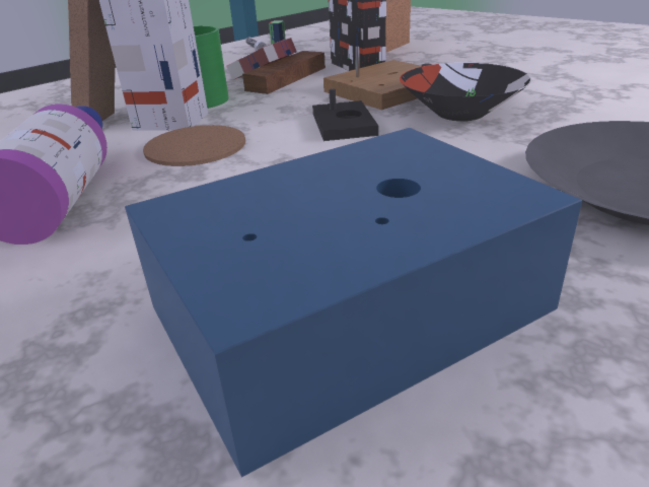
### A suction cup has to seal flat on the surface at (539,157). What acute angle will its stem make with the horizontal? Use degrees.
62°

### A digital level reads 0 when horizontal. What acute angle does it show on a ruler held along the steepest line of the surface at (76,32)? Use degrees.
90°

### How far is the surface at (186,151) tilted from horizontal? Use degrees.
0°

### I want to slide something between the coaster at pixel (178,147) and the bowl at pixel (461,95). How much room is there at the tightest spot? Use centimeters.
16.1 cm

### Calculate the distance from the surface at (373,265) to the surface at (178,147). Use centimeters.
33.8 cm

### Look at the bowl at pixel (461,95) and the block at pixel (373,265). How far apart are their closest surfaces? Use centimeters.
16.1 cm

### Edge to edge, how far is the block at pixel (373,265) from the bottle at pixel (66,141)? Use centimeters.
10.9 cm

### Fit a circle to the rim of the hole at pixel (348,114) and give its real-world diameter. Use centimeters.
2.7 cm

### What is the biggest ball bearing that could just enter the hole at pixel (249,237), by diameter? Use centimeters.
0.6 cm

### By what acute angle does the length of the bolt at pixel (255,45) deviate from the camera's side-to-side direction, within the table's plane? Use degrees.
67°

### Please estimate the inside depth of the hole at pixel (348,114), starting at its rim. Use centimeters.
0.6 cm

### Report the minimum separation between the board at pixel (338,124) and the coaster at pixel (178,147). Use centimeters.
7.2 cm

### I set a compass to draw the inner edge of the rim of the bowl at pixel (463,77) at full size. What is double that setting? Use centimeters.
12.4 cm

